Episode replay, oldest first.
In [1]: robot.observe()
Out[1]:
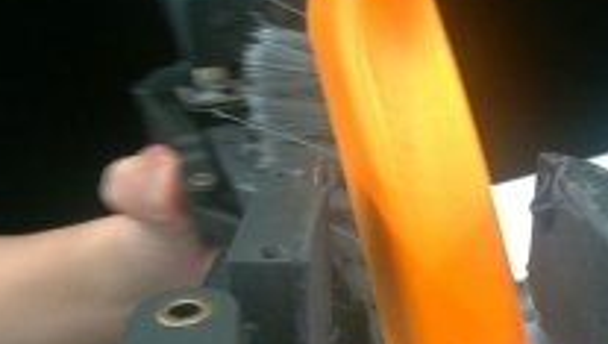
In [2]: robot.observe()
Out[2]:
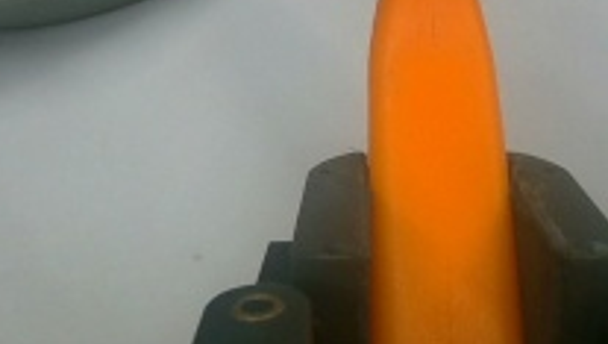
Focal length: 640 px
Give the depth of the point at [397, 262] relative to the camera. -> 8.7 cm.
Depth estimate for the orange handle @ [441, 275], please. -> 8.6 cm.
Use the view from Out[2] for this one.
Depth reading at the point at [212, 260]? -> 20.1 cm.
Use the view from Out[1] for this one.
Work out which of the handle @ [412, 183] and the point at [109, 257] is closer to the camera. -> The handle @ [412, 183].
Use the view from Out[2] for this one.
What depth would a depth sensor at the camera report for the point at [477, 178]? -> 8.8 cm.
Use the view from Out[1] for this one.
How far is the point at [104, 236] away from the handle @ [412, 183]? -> 25.8 cm.
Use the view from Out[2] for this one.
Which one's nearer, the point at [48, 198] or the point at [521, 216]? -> The point at [521, 216].
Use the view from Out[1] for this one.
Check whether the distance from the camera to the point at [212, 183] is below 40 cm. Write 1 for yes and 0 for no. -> 1
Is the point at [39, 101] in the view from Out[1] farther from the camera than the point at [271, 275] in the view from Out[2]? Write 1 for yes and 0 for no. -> 1
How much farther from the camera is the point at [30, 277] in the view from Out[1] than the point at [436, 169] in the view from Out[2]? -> 24.8 cm.
